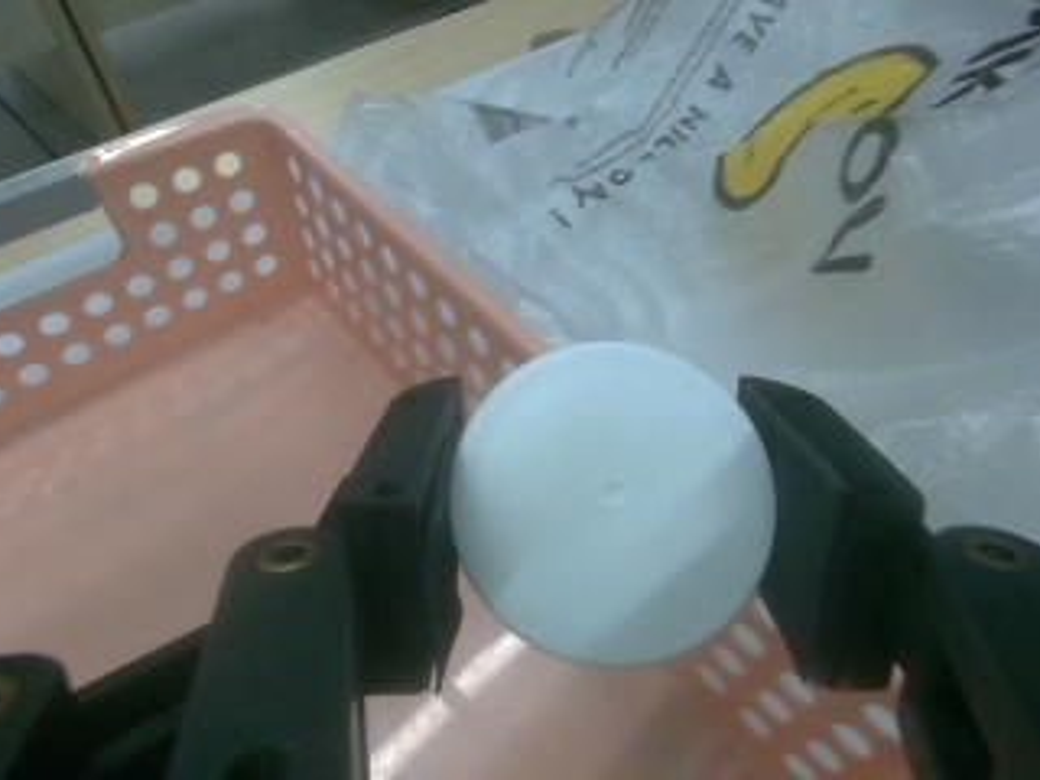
Q1. Estimate the white ball @ <612, 476>'s real width, not how big it looks in the image.
A1. 0.035 m

Q2. Which is farther from the spot the photo was taken from, the basket @ <125, 427> or the white ball @ <612, 476>?
A2. the basket

